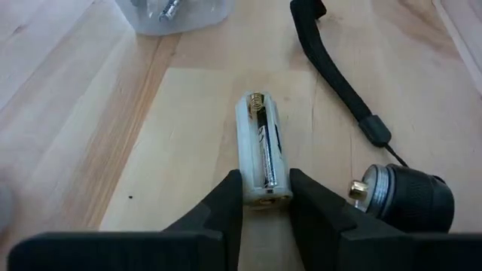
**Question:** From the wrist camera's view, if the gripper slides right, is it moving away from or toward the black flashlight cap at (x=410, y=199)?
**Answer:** toward

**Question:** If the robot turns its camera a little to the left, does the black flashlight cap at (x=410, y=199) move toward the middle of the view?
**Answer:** no

